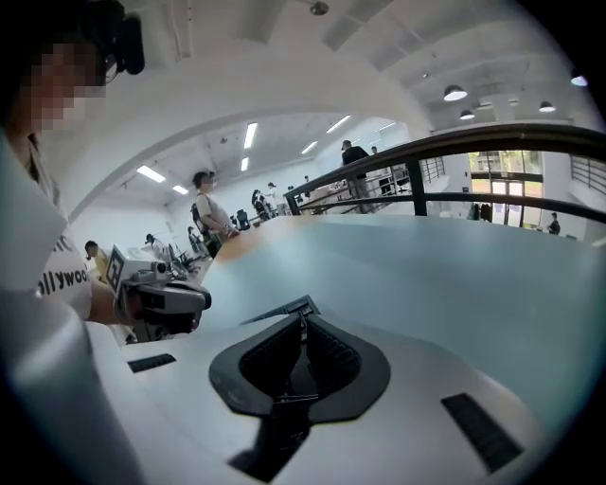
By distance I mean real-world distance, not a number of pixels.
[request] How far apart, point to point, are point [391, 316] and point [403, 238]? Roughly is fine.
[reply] That's roughly 27 cm.
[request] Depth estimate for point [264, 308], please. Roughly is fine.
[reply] That's 30 cm.
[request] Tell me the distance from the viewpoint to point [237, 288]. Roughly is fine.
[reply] Roughly 43 cm.
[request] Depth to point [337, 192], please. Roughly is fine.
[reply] Maybe 239 cm.
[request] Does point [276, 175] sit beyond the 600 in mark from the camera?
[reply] No.
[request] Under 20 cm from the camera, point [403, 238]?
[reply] No.
